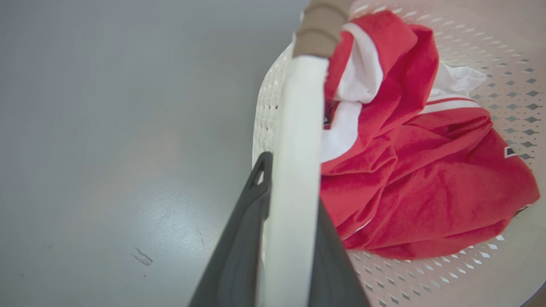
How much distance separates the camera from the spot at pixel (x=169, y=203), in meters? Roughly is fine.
0.21 meters
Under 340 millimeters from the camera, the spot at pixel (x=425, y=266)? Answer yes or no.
yes
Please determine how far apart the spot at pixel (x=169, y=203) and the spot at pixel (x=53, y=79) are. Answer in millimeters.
145 millimeters
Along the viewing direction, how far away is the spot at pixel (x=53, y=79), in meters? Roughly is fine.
0.16 meters
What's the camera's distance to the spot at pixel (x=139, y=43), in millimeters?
177 millimeters
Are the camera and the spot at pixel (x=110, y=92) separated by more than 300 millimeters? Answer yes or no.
no
